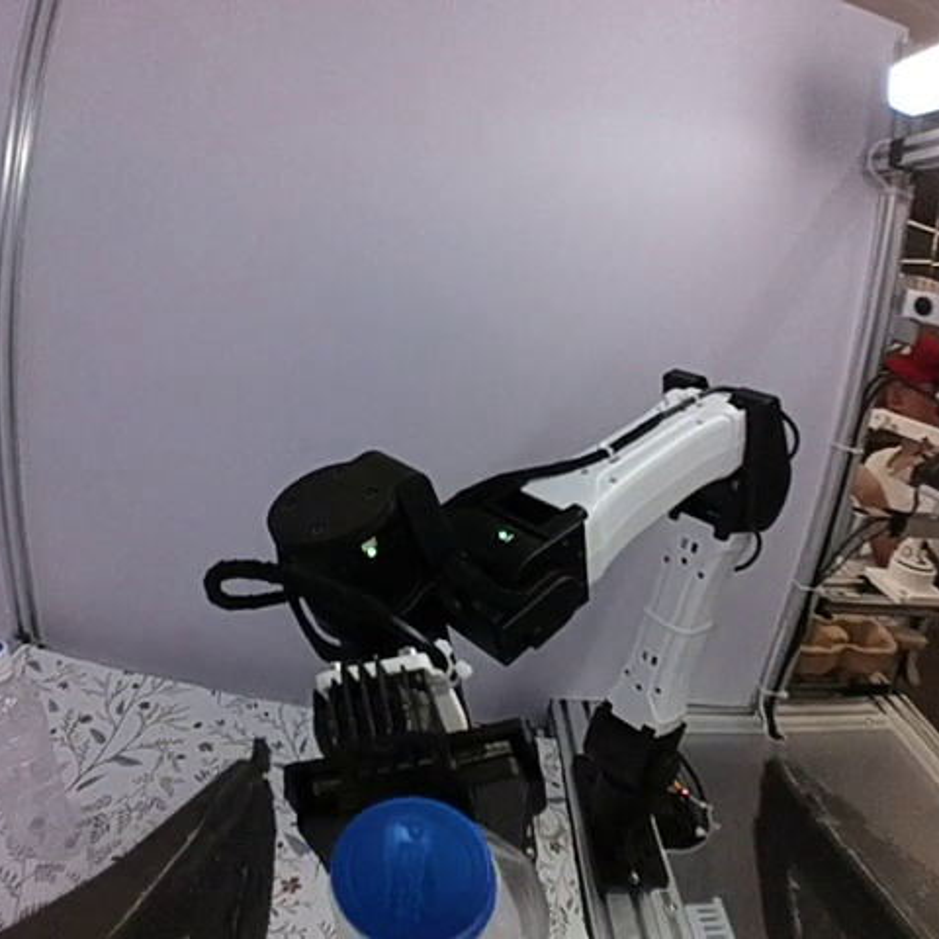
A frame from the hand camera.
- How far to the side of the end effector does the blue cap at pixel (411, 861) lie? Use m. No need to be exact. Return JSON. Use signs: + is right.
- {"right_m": -0.02}
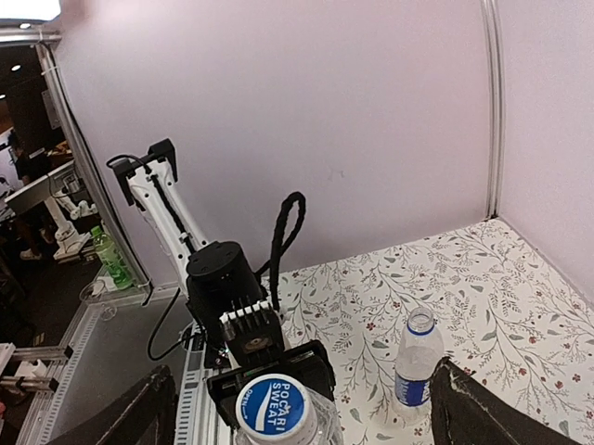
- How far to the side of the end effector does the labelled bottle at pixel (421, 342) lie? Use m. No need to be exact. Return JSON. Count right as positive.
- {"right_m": 0.13}
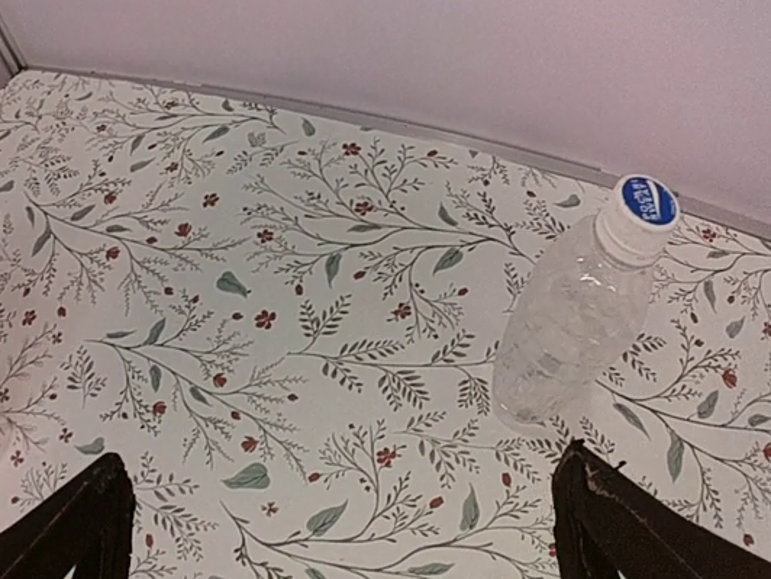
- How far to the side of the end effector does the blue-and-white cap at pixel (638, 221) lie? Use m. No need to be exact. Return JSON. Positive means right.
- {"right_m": 0.11}
